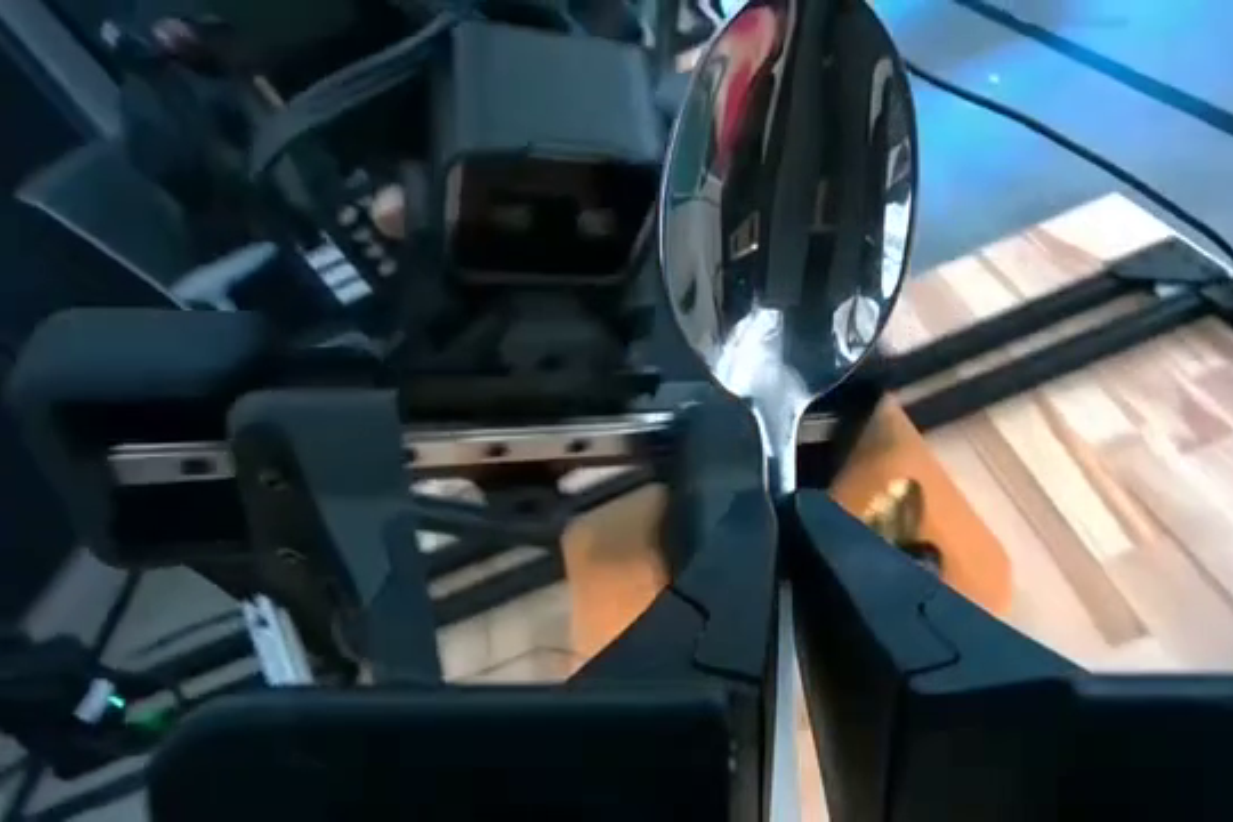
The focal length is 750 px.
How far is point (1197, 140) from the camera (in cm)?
217.7
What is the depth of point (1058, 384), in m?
0.561
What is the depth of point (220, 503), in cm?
16.1
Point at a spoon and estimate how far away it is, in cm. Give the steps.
Pixel: (786, 197)
Edges: (661, 247), (905, 265)
Size in the image = √((905 − 661)² + (265 − 247)²) = 245 px
Actual size ≈ 3.7 cm
Distance = focal length × actual size / size in the image = 750 × 3.7 / 245 = 11.3 cm
